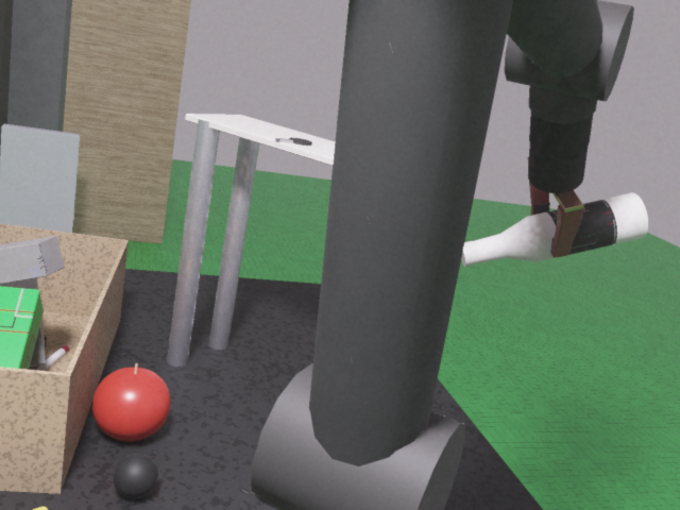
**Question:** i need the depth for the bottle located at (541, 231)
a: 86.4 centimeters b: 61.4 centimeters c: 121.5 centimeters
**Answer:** a

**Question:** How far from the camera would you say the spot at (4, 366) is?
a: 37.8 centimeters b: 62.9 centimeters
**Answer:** b

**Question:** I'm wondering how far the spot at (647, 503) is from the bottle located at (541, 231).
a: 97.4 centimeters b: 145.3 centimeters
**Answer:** b

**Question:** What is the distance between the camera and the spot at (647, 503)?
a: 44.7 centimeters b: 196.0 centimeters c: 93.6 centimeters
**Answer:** b

